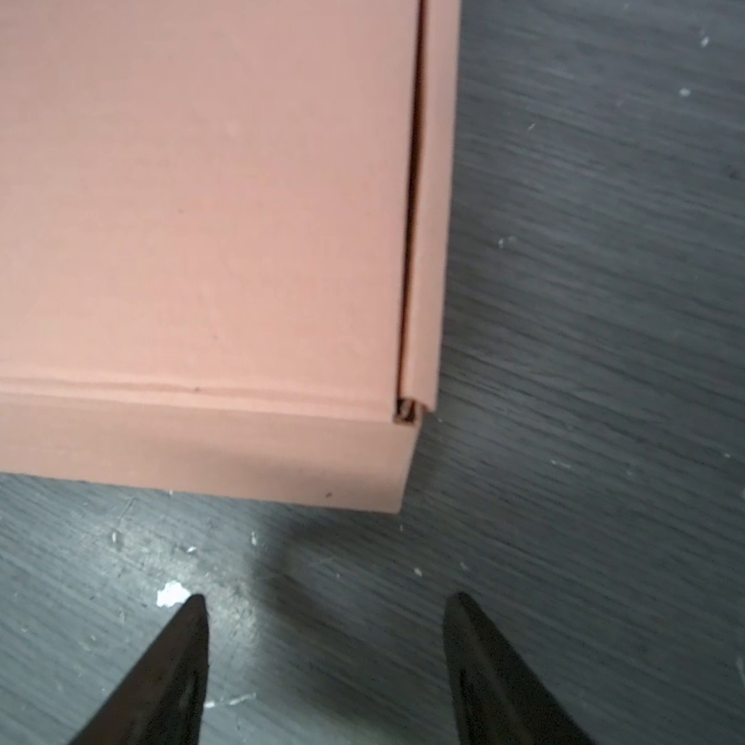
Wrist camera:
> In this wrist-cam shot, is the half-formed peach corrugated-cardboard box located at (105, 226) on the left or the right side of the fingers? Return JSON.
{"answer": "left"}
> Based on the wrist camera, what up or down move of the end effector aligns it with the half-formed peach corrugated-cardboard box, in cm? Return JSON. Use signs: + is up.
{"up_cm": 7.6}
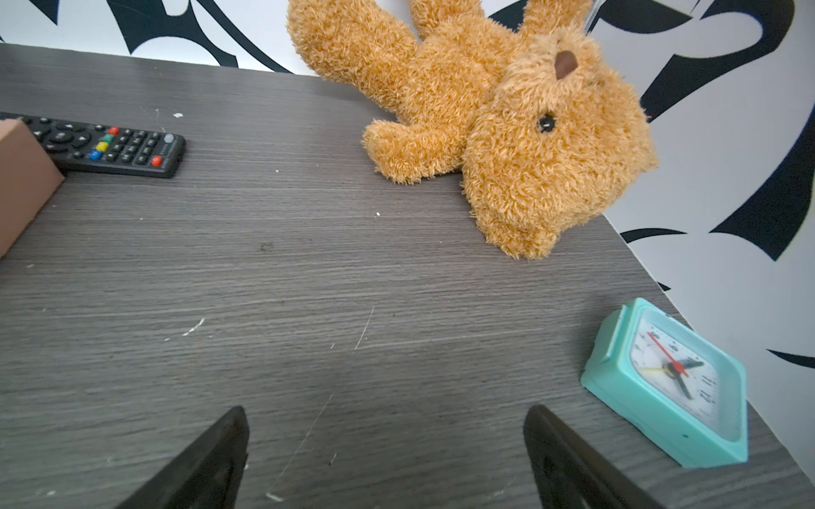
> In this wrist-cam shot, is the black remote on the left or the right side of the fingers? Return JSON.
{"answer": "left"}
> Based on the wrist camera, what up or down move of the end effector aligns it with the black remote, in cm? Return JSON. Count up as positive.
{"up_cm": 6.2}
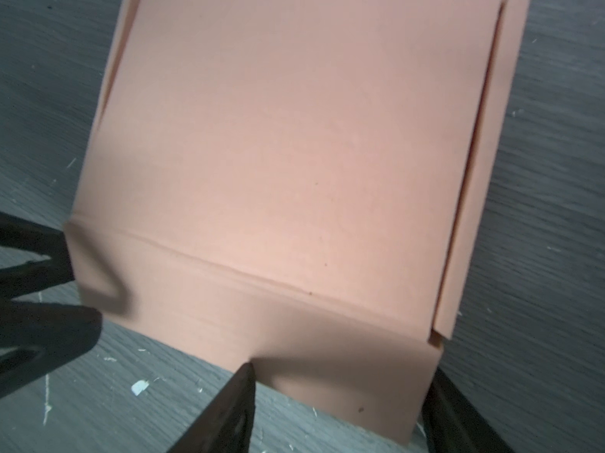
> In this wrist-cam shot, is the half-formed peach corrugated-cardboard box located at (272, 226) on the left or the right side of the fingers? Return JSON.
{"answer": "left"}
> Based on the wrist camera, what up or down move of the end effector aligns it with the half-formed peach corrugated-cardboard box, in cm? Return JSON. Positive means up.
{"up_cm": 4.9}
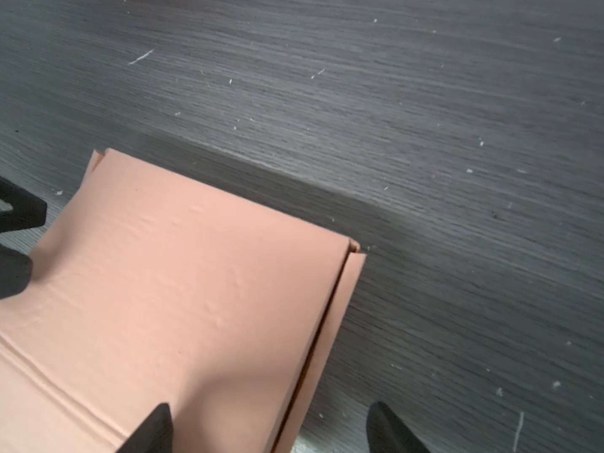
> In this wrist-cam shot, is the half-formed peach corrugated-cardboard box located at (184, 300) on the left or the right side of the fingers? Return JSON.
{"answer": "left"}
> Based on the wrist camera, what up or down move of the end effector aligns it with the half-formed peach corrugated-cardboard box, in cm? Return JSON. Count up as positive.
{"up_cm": 1.9}
